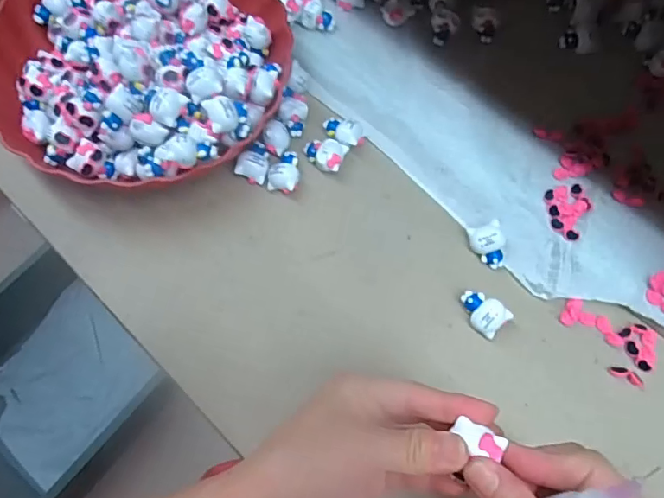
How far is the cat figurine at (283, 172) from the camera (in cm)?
41.1
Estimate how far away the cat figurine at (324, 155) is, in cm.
41.7
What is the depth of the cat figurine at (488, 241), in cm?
38.5
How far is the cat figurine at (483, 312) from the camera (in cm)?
37.1
